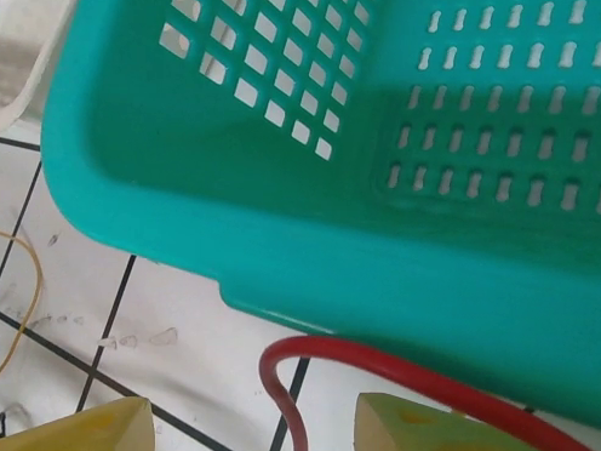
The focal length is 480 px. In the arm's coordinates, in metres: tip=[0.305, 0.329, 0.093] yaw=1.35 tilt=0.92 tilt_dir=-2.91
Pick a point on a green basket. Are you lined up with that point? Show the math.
Green basket: at (221, 251)
Going straight down, the gripper lands at: (375, 414)
Error right in the image ≈ 0.009 m (measured parallel to the ground, though from here the point appears left of the landing spot)
Error up in the image ≈ 0.026 m
Image right, in the arm's axes = (cos(yaw), sin(yaw)) = (cos(1.35), sin(1.35)) = (0.219, 0.976)
Image up, in the arm's axes = (-sin(yaw), cos(yaw)) = (-0.976, 0.219)
Move = error right × image right + error up × image up = 0.009 × (0.219, 0.976) + 0.026 × (-0.976, 0.219) = (-0.023, 0.014) m
Goal = tip + move = (0.305, 0.329) + (-0.023, 0.014) = (0.282, 0.343) m
Distance to move = √((-0.023)² + 0.014²) = 0.027 m
Lined up (within 0.02 m)? 0.027 ≥ 0.02, so no
